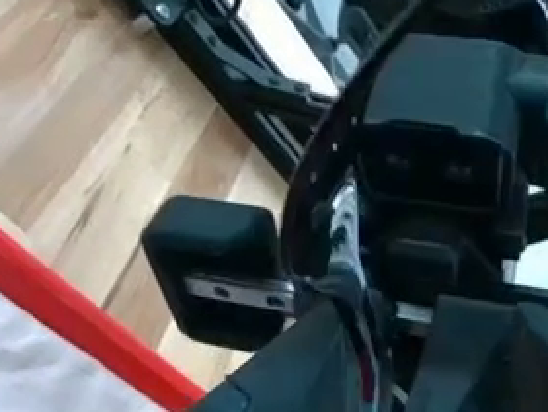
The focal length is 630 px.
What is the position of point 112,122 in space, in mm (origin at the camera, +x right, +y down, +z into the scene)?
(-101, -53, 430)

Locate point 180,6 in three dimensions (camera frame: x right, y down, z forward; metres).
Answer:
(-0.066, -0.146, 0.486)

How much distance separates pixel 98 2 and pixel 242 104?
12.7cm

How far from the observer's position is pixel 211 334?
0.801 ft

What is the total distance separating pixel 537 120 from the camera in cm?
16.9

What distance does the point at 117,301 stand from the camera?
38.3 cm

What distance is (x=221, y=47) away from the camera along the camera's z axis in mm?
503

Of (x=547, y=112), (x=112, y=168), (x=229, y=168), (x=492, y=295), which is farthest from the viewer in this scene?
(x=229, y=168)

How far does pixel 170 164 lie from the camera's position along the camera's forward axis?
0.458 meters

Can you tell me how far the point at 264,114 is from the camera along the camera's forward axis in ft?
1.733

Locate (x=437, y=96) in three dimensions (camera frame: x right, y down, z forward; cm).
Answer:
(4.5, -3.0, 16.9)

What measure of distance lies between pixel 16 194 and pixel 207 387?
160 mm

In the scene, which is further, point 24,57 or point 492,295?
point 24,57

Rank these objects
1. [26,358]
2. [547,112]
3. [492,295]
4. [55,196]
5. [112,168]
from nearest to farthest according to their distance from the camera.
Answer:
[547,112] < [492,295] < [26,358] < [55,196] < [112,168]

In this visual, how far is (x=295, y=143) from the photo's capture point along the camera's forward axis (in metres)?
0.555

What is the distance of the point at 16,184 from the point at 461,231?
25.8 centimetres

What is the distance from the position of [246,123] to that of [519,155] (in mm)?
373

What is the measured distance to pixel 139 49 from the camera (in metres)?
0.474

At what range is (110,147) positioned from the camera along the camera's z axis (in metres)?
0.421

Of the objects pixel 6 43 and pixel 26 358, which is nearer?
pixel 26 358

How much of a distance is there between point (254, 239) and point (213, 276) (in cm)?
2.3

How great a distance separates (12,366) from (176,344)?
0.112m

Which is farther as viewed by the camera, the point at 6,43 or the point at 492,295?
the point at 6,43
